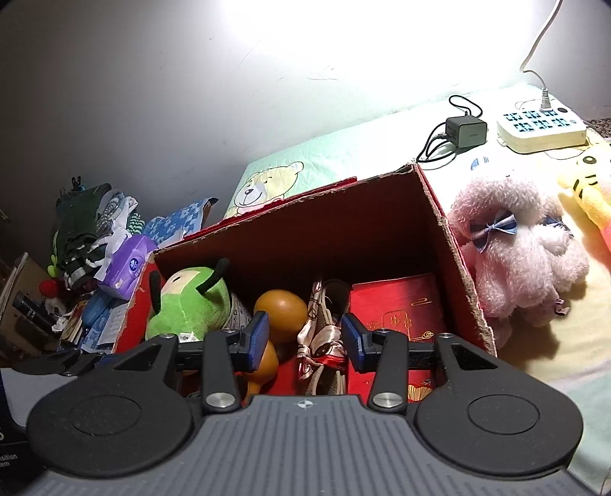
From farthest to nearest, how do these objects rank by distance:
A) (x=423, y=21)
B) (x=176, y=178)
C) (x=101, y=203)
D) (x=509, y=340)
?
(x=176, y=178), (x=101, y=203), (x=423, y=21), (x=509, y=340)

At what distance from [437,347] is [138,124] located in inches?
31.01

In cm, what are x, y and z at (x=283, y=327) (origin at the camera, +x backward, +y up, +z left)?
(-26.0, -7.4, 2.2)

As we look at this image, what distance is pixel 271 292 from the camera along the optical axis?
27.6 centimetres

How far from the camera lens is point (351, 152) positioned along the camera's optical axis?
0.51m

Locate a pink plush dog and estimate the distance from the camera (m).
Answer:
(527,248), 0.155 m

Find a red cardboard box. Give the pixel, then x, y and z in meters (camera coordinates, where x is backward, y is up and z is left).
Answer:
(451,244), at (-0.145, 0.002, -0.080)

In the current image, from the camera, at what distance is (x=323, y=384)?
20.7 centimetres

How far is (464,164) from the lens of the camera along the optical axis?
1.204ft

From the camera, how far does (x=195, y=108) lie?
0.57 meters

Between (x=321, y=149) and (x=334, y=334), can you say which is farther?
(x=321, y=149)

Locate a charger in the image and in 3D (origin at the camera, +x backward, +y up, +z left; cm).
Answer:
[466, 131], at (-35.9, 17.6, -24.3)

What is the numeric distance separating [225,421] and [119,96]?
788 mm

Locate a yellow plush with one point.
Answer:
[592, 183]

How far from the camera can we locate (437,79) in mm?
487

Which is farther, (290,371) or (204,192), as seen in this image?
(204,192)

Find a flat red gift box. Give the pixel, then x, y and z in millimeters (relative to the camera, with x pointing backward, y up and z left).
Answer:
(397,305), at (-224, -48, -75)

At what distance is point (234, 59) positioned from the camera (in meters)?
0.49

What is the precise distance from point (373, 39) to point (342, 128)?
0.22 meters

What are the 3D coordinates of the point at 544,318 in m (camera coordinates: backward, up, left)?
(-0.164, -0.057, -0.191)

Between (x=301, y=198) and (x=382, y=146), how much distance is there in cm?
32.1

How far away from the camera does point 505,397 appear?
1.89 inches
